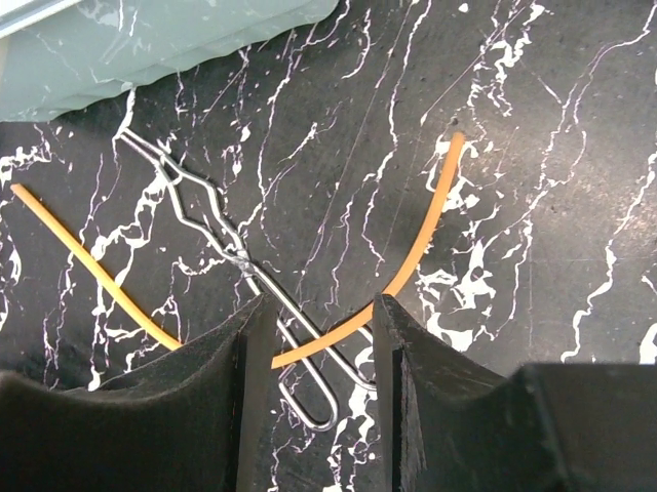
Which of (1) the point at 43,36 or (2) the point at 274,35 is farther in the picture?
(2) the point at 274,35

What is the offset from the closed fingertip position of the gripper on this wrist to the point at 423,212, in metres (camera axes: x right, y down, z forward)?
(0.058, -0.038, 0.107)

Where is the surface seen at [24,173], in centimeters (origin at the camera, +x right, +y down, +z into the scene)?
(-23.6, -5.6, 35.1)

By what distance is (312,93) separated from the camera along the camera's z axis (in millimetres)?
269

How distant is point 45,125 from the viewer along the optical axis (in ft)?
1.110

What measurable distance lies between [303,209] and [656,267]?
197 mm

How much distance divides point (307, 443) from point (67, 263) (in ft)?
0.746

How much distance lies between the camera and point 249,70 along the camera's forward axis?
281 millimetres

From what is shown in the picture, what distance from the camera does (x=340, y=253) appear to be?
0.276 meters

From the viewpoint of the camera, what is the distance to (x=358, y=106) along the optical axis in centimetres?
26.1

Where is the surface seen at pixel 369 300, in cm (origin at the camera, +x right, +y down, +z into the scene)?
(2.5, 3.4, 27.3)

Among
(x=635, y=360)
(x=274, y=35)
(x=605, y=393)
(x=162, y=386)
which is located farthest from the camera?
(x=274, y=35)

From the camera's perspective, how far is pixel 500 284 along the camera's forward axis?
247 mm

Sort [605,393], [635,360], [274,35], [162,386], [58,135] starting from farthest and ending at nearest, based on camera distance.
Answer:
[58,135], [274,35], [635,360], [162,386], [605,393]

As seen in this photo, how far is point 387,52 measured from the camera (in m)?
0.252

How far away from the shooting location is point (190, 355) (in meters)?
0.092

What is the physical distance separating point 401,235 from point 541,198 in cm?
7.9

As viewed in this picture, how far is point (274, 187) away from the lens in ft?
0.934

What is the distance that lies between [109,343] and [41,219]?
0.362 feet

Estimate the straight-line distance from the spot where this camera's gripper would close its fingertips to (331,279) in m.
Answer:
0.131

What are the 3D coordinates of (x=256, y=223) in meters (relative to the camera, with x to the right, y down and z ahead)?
(-0.047, -0.014, 0.292)

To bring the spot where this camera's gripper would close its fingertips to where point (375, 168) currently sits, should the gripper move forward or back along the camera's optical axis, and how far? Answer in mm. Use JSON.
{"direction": "forward", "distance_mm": 113}

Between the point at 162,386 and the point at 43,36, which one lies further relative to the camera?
the point at 43,36

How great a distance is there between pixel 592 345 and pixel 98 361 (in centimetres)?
34.6

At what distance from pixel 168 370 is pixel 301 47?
9.21 inches

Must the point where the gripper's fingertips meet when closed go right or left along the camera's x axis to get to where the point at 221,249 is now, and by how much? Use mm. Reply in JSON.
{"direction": "left", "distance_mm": 68}

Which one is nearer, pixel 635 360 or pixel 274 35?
pixel 635 360
